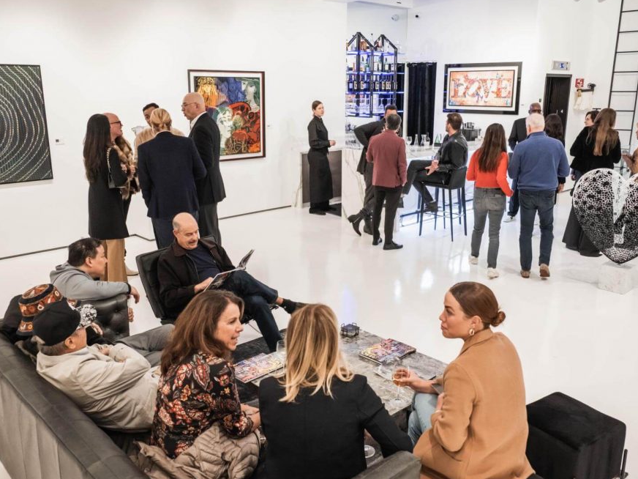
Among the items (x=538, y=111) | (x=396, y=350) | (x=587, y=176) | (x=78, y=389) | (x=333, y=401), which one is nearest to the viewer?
(x=333, y=401)

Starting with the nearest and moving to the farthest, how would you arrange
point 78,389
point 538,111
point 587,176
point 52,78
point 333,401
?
1. point 333,401
2. point 78,389
3. point 587,176
4. point 52,78
5. point 538,111

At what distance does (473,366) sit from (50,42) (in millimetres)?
6391

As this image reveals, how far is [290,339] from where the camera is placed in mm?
2183

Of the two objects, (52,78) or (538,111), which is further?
(538,111)

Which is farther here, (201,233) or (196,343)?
(201,233)

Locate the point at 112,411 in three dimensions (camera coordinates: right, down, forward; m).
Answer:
(-0.88, 0.73, 2.58)

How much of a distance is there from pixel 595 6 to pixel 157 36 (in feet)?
26.1

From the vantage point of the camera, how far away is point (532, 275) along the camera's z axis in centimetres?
630

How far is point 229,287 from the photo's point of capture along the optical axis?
415 cm

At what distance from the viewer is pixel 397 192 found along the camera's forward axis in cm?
710

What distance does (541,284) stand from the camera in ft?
19.7

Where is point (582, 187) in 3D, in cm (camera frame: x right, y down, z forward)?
(260, -52, 583)

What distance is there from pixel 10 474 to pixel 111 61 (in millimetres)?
5505

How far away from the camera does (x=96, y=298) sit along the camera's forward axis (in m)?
3.71

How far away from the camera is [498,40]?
409 inches

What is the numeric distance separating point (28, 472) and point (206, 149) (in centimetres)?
373

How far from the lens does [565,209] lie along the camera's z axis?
9560 mm

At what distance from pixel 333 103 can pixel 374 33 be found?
2.84 metres

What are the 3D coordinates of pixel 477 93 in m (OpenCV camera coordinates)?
(2.91, -2.68, 10.92)

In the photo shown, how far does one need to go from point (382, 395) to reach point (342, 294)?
9.50 ft

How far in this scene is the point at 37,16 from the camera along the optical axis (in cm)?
664

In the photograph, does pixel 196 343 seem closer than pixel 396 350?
Yes
